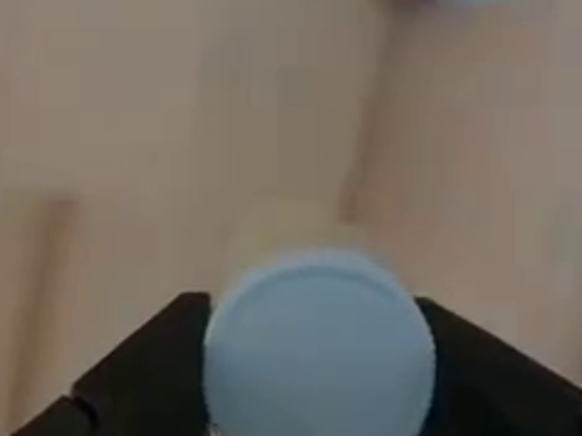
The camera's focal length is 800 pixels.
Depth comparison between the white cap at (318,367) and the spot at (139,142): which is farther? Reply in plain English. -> Between the spot at (139,142) and the white cap at (318,367), the one that lies farther from the camera is the spot at (139,142).
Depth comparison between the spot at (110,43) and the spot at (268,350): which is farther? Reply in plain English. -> Between the spot at (268,350) and the spot at (110,43), the one that lies farther from the camera is the spot at (110,43).
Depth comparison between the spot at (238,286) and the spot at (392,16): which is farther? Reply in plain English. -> Between the spot at (392,16) and the spot at (238,286), the one that lies farther from the camera is the spot at (392,16).
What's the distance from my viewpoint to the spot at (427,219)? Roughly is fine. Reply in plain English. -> The spot at (427,219) lies at roughly 0.21 m from the camera.
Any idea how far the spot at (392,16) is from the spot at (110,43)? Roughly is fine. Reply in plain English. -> The estimated distance from the spot at (110,43) to the spot at (392,16) is 0.07 m.
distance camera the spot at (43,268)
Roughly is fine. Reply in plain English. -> In this image, the depth of the spot at (43,268) is roughly 0.21 m.
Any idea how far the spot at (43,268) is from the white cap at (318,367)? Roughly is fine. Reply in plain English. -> The vector from the spot at (43,268) to the white cap at (318,367) has a length of 0.14 m.
